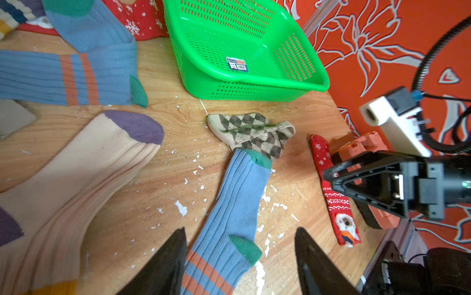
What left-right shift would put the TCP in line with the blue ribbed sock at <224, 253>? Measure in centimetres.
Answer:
left 1.7 centimetres
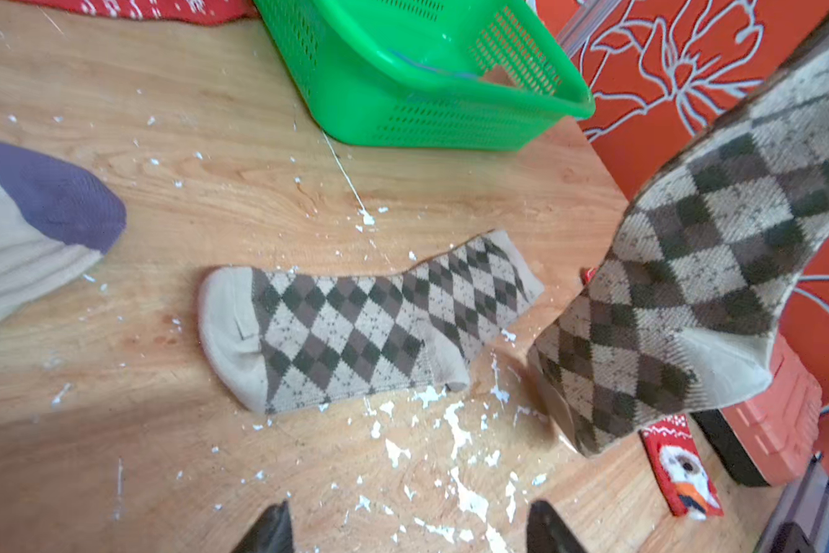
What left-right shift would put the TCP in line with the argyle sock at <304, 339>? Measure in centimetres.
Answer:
left 5.7 centimetres
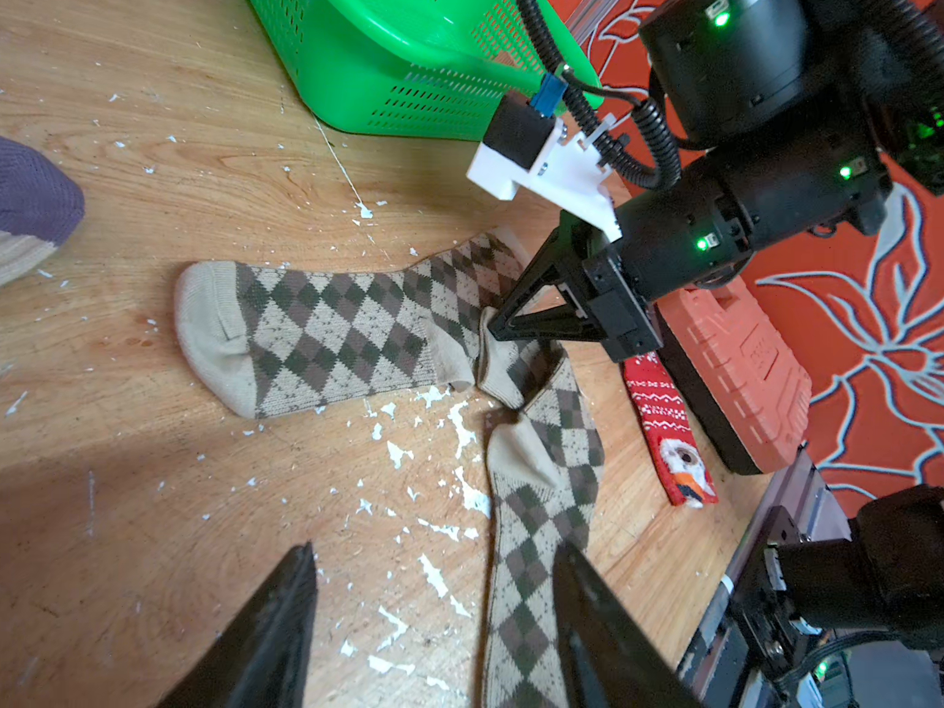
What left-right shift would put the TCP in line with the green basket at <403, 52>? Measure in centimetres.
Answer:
left 1.4 centimetres
